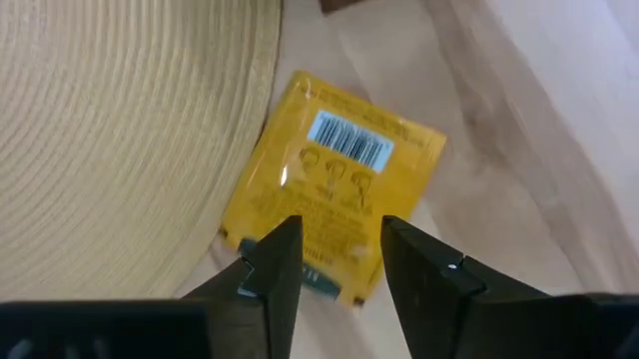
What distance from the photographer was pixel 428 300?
75 millimetres

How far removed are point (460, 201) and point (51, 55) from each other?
0.184 m

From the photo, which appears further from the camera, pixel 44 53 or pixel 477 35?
pixel 44 53

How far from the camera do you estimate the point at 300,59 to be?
129mm

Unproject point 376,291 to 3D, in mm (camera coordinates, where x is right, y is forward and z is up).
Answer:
(23, 127, -44)

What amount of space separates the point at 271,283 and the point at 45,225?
0.458 feet

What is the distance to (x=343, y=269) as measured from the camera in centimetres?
12.4

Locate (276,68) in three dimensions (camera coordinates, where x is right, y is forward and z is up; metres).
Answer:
(-0.017, 0.130, 0.045)

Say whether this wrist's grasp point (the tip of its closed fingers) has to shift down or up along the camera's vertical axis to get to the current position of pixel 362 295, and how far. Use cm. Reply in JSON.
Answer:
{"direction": "down", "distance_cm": 2.6}

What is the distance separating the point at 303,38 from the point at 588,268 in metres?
0.137

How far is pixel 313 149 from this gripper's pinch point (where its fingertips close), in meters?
0.036

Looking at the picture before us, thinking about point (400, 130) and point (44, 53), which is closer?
point (400, 130)

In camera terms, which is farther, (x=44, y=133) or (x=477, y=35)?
(x=44, y=133)

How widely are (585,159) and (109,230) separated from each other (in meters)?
0.191

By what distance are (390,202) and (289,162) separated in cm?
4.2

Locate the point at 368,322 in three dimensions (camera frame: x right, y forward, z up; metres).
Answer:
(0.020, 0.128, -0.057)

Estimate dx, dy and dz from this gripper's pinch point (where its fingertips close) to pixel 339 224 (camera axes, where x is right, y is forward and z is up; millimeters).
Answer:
(-2, 14, 1)

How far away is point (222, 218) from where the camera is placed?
13.1 centimetres

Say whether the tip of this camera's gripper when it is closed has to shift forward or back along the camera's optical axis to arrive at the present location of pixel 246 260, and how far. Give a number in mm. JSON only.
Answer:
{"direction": "back", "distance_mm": 37}

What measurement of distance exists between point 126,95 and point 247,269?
0.111 meters

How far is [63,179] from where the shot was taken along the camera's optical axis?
14.2 centimetres

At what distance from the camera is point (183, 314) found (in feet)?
0.112

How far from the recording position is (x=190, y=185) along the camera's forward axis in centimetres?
13.4

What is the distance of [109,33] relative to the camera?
0.138 metres

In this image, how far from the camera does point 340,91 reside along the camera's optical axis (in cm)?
12.4
